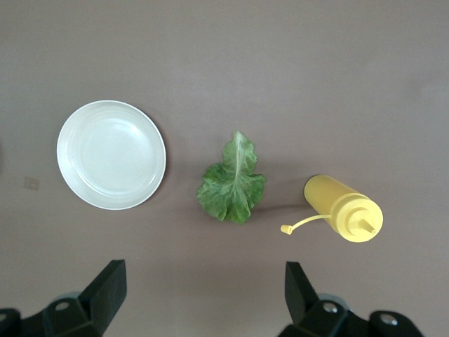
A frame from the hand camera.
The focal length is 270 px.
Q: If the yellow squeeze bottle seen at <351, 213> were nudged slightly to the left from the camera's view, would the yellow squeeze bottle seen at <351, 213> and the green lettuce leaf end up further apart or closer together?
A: Closer together
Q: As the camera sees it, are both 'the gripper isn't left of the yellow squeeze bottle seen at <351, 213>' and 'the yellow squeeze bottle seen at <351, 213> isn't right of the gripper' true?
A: No
